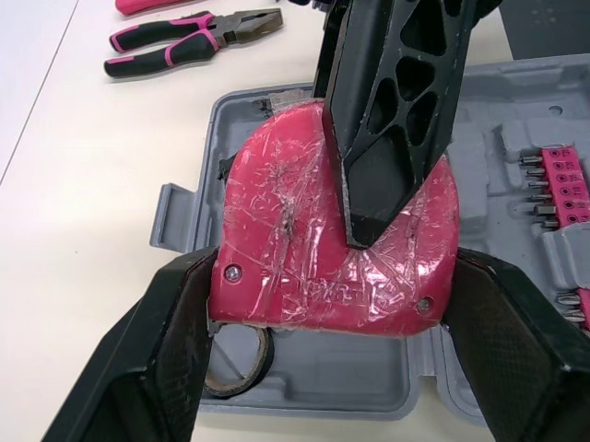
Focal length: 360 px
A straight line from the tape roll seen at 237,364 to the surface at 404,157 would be 0.15 metres long.
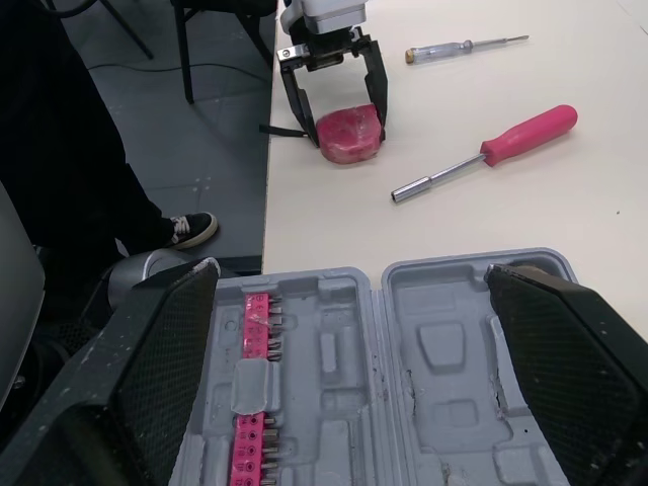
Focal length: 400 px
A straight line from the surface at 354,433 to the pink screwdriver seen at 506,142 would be 0.25 metres long.
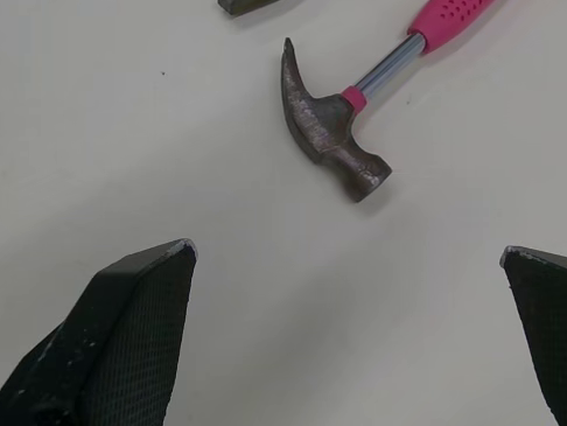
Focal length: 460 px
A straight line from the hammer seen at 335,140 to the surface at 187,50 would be 0.07 metres long.
